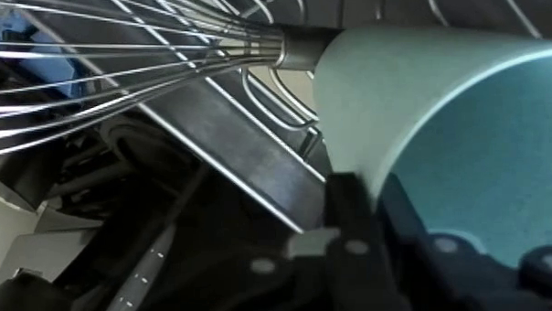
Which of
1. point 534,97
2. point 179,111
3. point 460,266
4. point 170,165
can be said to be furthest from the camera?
point 170,165

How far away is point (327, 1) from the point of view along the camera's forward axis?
13.33 inches

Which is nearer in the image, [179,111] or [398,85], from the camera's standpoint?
[398,85]

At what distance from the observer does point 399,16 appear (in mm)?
318

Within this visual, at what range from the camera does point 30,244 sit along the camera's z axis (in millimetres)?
1358

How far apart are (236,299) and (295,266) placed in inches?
0.69

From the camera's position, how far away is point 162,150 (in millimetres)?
667

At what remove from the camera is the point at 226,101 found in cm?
41.2

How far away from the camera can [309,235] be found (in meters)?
0.144

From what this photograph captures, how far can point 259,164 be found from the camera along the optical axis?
41.7 cm

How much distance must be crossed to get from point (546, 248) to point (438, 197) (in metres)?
0.109

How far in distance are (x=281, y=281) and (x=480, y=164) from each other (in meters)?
0.132

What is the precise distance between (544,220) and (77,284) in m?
0.503

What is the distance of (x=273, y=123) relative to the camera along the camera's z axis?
423mm

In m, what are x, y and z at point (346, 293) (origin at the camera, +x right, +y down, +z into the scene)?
(0.011, 0.022, 0.106)

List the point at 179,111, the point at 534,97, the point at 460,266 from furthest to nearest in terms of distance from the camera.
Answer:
the point at 179,111 → the point at 534,97 → the point at 460,266

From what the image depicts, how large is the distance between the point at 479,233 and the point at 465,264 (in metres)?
0.100

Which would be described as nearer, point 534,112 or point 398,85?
point 398,85

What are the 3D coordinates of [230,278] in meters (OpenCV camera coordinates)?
(-0.008, 0.021, 0.116)

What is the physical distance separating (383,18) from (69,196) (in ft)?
2.275

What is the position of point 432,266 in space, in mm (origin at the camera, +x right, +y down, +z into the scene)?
(28, 20, 122)

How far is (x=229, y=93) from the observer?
412 millimetres

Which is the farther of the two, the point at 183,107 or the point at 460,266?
the point at 183,107
